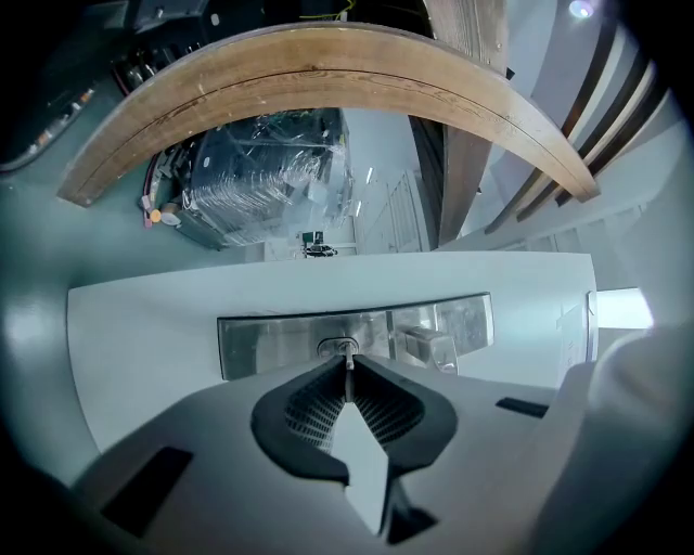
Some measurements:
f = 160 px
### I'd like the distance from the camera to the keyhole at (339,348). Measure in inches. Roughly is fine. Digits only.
6

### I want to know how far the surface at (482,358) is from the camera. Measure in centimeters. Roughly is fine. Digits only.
18

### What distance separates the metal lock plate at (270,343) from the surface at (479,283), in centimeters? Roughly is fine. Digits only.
27

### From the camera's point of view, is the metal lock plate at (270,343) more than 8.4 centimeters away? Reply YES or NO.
YES

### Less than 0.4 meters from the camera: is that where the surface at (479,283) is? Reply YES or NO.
YES

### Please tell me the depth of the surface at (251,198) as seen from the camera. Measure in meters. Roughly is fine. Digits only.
0.66

